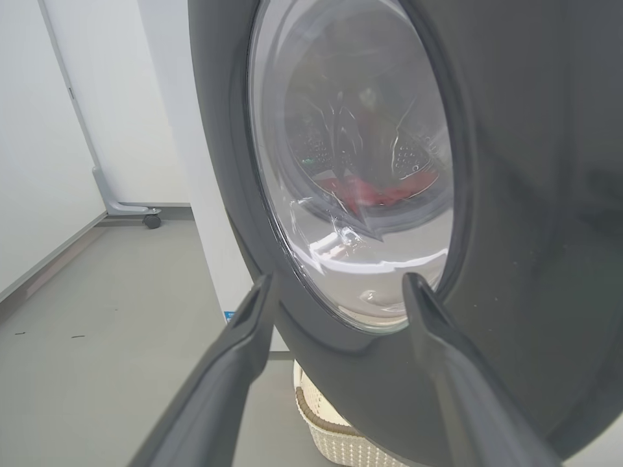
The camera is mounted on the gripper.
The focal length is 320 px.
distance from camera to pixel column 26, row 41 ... 82 centimeters.
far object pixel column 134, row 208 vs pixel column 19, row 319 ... Pixel column 134, row 208.
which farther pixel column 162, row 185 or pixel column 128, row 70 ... Pixel column 162, row 185.
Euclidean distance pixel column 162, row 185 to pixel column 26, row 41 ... 50 centimeters.
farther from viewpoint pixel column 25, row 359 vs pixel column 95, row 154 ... Pixel column 95, row 154.
